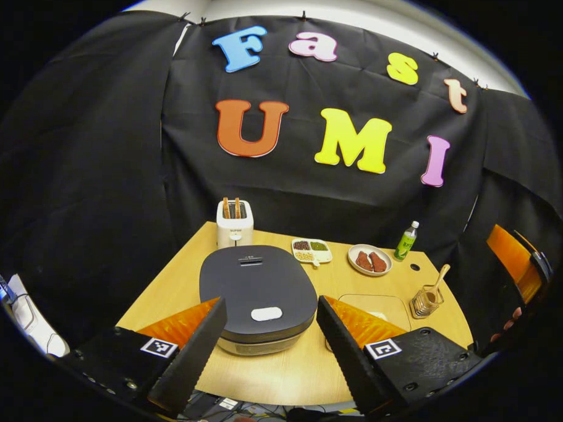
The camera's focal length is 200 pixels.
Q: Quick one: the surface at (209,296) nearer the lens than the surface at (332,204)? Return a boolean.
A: true
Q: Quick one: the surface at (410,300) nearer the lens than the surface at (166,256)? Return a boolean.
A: true
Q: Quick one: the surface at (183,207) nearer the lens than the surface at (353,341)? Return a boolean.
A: false
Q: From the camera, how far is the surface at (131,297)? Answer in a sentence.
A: The surface at (131,297) sits about 68.9 centimetres away.
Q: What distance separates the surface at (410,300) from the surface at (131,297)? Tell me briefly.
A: Roughly 120.4 centimetres in a straight line.
